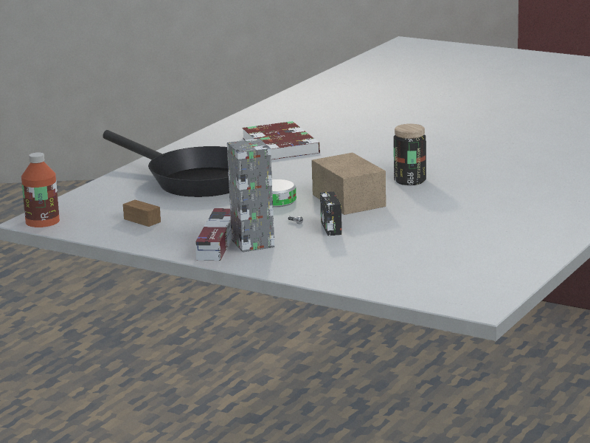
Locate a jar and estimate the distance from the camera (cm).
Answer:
[409,154], 342.2 cm

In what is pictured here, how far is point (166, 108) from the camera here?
6.387 m

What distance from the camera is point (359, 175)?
129.13 inches

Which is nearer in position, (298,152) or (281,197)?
(281,197)

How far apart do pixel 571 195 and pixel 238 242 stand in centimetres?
72.9

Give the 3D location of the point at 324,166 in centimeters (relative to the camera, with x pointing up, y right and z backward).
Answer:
(11.4, 6.2, -334.1)

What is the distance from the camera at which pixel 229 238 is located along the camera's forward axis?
3.161 m

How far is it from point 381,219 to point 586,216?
1.347 feet

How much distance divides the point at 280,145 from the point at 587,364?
1.500 meters

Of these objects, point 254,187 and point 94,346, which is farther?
point 94,346

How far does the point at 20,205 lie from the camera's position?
244.41 inches

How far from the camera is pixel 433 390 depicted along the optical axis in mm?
4587

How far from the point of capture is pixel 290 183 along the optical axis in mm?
3382

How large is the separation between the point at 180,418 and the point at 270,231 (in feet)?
4.868

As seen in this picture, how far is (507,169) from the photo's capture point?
3533 millimetres

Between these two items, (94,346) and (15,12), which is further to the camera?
(15,12)

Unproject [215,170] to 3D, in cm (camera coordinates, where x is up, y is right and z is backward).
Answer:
(11.4, -17.6, -358.2)

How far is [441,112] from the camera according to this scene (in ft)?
12.999
